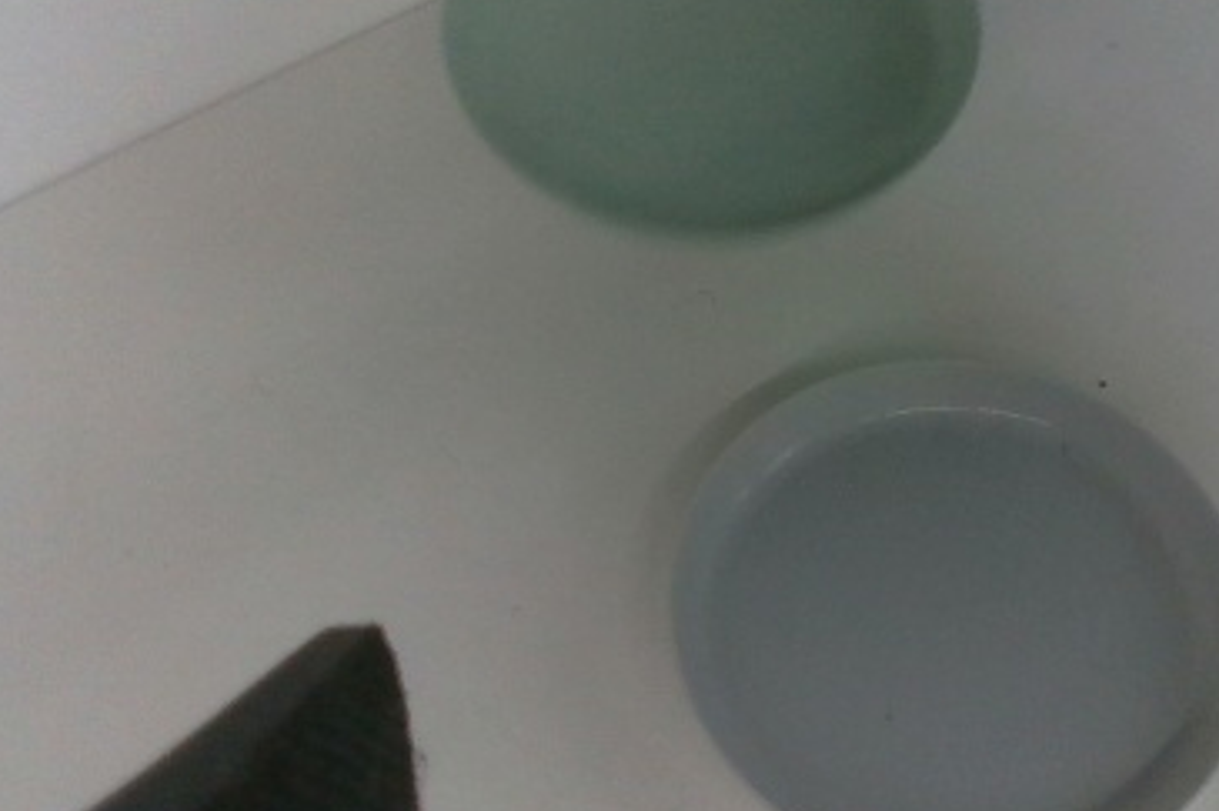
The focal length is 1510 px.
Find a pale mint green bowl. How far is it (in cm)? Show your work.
Location: (716, 51)
Endpoints: (445, 30), (976, 30)
Size in the image = 976 - 445 = 531 px
True size: about 18.5 cm
Depth = focal length * true size / size in the image = 1510 * 18.5 / 531 = 52.6 cm
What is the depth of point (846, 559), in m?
0.53
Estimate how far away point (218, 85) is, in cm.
64.9
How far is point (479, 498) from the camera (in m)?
0.55
